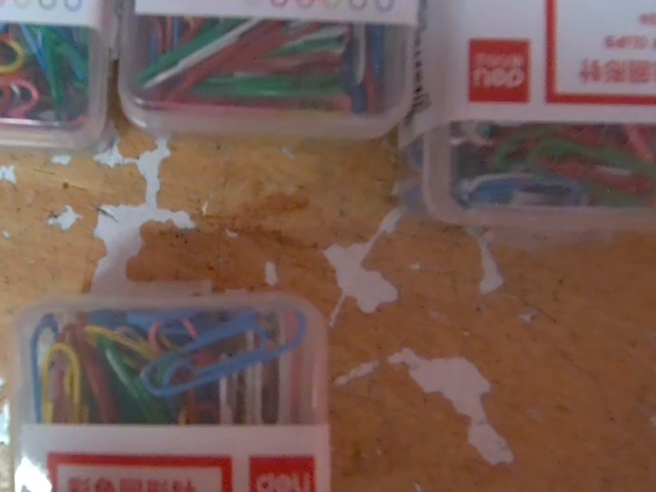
Does the point at <413, 112> lie beyond 55 millimetres of the camera? True or false?
=> true
How far does the point at <53, 177> lie from the point of view of this shot?
=> Around 95 millimetres.
How far apart are the point at <313, 95> and the point at <308, 63> in real space, point to point?
=> About 5 millimetres apart.
depth of the point at <308, 63>
=> That's 90 millimetres.
From the camera, how far is the point at <514, 282>?
=> Roughly 123 millimetres.
The point at <485, 259> is how far from the camera?
=> Around 122 millimetres.
How far do you reckon the point at <592, 458> is from the point at <413, 112>?
=> Close to 80 millimetres.
